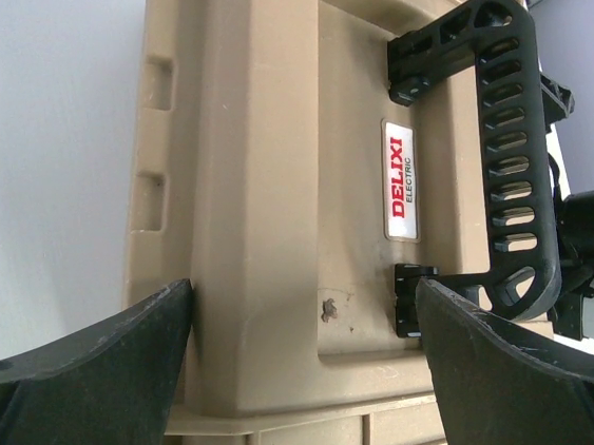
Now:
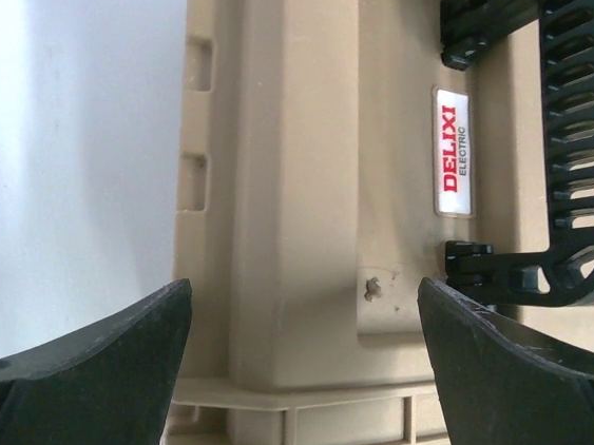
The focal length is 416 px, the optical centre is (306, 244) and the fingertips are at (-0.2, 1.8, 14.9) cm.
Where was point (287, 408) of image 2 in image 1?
[251, 432]
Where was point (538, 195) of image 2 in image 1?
[477, 221]
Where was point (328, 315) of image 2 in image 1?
[291, 334]
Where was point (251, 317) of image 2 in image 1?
[211, 340]
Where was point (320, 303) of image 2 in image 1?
[282, 324]
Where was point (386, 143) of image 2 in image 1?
[340, 171]
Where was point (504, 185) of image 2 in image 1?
[446, 212]
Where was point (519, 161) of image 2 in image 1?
[459, 191]
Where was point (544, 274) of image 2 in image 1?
[487, 293]
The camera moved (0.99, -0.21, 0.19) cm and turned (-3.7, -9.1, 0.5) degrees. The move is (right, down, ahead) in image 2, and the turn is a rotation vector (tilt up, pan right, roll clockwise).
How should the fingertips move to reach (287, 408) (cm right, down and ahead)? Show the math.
In image 1: (251, 432)
Lens distortion: small
Corrected for the turn = (251, 432) rotated by (3.7, 9.1, -0.5) degrees = (319, 399)
Disparity in x = 319 − 287 = 32 px
Pixels from centre = 319 − 306 = 13 px
Depth = (focal length × move right − pixels from centre × move ahead) / disparity = (416 × 0.99 − 13 × 0.19) / 32 = (411.84 − 2.47) / 32 = 409.37 / 32 = 12.8 cm
Right of the camera = (x − centre x) × depth / focal length = (287 − 306) × 12.8 / 416 = -0.6 cm
Down from the camera = (y − centre y) × depth / focal length = (408 − 244) × 12.8 / 416 = 5.0 cm
From the fingertips = (right, down, depth) − fingertips = (-0.6, 5.0, 12.8) − (-0.2, 1.8, 14.9) = (-0.4, 3.2, -2.1) cm
Between the fingers? maybe
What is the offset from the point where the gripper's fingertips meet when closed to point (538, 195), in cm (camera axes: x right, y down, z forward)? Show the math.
In image 1: (477, 221)
Lens distortion: small, but the shift is too small to rely on once the turn is undone
Depth by eye ≈ 18.1 cm
Right of the camera ≈ 10.3 cm
Down from the camera ≈ -2.2 cm
From the fingertips = (right, down, depth) − fingertips = (10.3, -2.2, 18.1) − (-0.2, 1.8, 14.9) = (10.5, -4.0, 3.2) cm
Between the fingers? no
